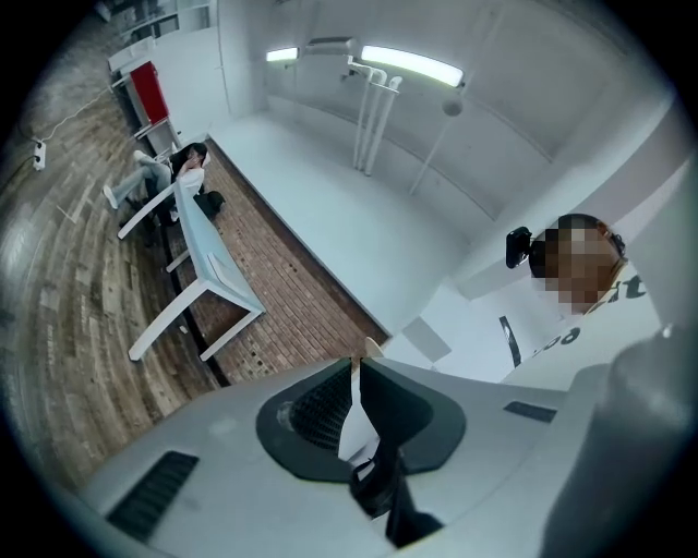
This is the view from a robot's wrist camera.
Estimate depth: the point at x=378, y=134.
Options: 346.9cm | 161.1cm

161.1cm

